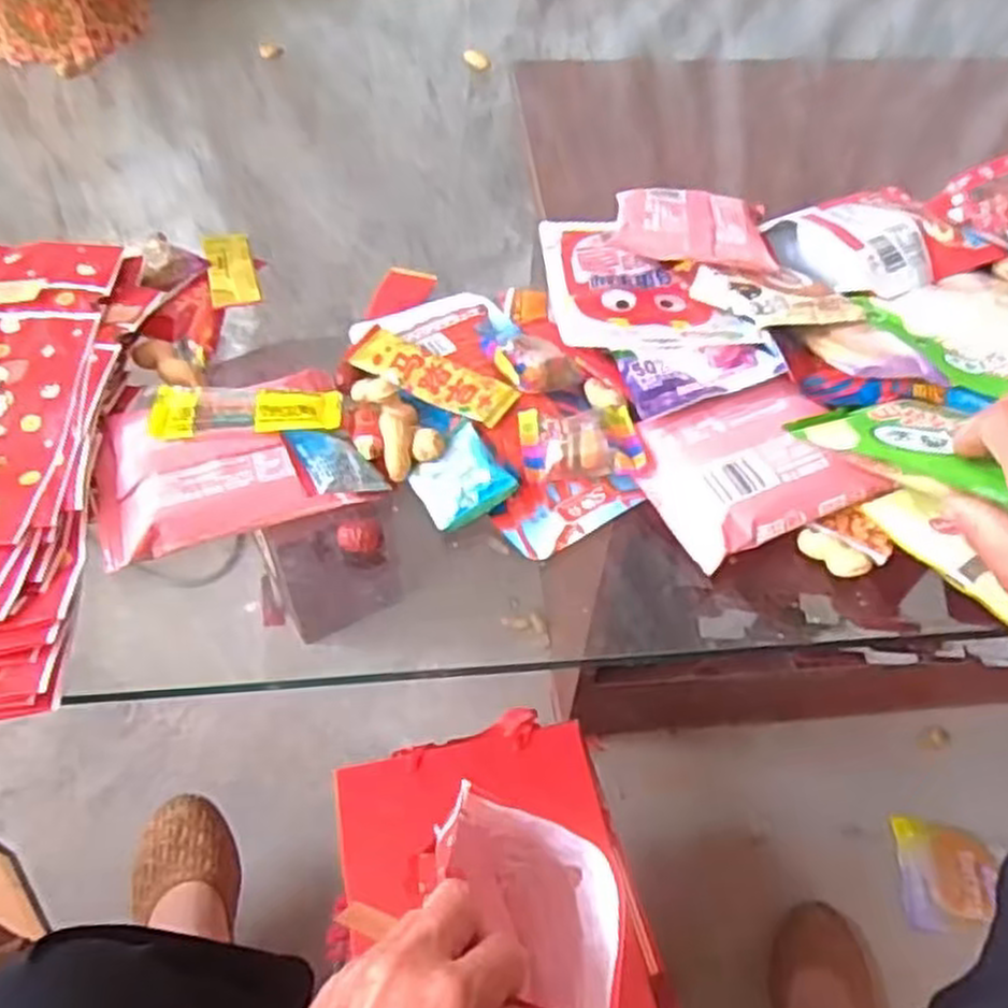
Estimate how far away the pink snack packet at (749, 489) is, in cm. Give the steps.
Edges: (644, 493), (822, 408)
Real size ~ 10.8 cm
Size in pixels = sqrt((822 - 644)**2 + (493 - 408)**2) = 197 px
Focal length ~ 860 px
Depth = focal length * real size / size in pixels = 860 * 10.8 / 197 = 47.1 cm
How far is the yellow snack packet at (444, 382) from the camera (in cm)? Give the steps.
Edges: (354, 344), (507, 412)
Real size ~ 9.9 cm
Size in pixels = sqrt((507 - 354)**2 + (412 - 344)**2) = 167 px
Depth = focal length * real size / size in pixels = 860 * 9.9 / 167 = 51.0 cm
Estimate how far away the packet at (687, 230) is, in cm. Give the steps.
Edges: (614, 236), (772, 256)
Real size ~ 10.8 cm
Size in pixels = sqrt((772 - 614)**2 + (256 - 236)**2) = 159 px
Depth = focal length * real size / size in pixels = 860 * 10.8 / 159 = 58.4 cm
